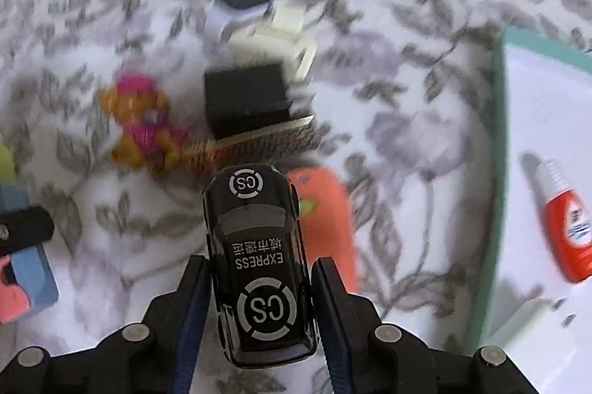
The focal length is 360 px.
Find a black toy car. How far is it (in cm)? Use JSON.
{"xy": [260, 262], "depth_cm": 10.2}
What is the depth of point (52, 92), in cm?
29.7
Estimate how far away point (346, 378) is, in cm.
6.7
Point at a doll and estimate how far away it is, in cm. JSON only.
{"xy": [143, 125], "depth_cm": 22.2}
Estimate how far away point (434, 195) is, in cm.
18.7
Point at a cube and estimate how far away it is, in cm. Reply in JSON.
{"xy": [245, 96], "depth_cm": 20.9}
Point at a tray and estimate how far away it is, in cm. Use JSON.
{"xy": [499, 169], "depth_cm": 16.8}
